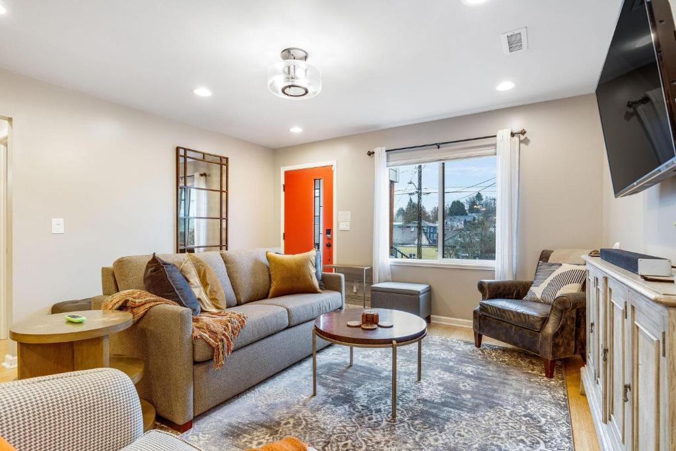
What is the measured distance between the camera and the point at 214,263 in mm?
2992

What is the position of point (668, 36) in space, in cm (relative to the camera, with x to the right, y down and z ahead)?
(109, -62, 116)

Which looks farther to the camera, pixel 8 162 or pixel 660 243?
pixel 8 162

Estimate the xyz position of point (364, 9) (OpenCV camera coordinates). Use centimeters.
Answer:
(16, -131, 214)

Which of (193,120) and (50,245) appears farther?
(193,120)

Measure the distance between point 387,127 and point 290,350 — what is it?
122 inches

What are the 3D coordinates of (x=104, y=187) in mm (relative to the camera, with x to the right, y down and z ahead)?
(-2350, -386, 3551)

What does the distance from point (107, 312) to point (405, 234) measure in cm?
342

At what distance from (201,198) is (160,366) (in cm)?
288

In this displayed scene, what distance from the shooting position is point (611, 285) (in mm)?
1576

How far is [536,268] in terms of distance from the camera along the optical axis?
3646 mm

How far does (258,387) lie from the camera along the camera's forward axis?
2.47 m

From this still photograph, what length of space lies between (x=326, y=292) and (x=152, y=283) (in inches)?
66.1

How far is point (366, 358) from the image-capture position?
3.01 meters

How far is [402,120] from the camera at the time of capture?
4359 mm

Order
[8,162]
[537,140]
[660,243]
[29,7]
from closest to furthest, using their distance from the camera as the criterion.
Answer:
[660,243]
[29,7]
[8,162]
[537,140]

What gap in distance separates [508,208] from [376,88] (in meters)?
1.86

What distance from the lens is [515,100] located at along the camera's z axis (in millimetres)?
3643

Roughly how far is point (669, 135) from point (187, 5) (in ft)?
7.94

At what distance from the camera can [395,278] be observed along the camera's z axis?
4574mm

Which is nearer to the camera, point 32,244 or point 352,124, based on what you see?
point 32,244

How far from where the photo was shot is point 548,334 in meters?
2.67

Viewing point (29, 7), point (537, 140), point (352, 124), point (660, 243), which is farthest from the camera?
point (352, 124)
